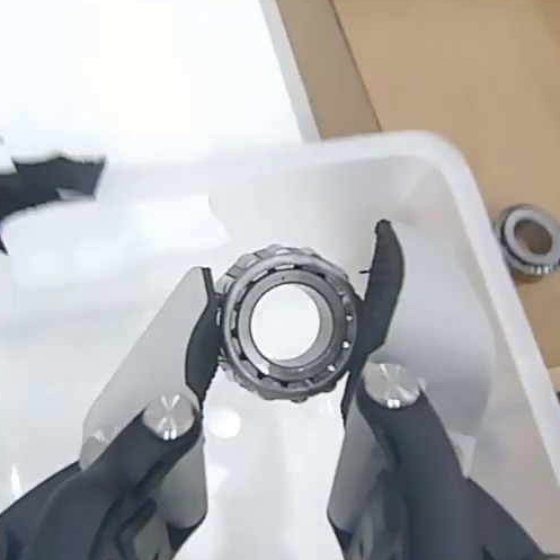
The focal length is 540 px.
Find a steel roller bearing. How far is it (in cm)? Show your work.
Location: (277, 376)
Endpoints: (287, 247), (287, 399)
Size in pixels = 399 - 247 = 152 px
Actual size ≈ 3.3 cm
Distance from the camera = focal length * actual size / size in pixels = 540 * 3.3 / 152 = 11.7 cm
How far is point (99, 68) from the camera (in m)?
0.29
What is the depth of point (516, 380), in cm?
15.1
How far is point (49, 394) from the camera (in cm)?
22.2
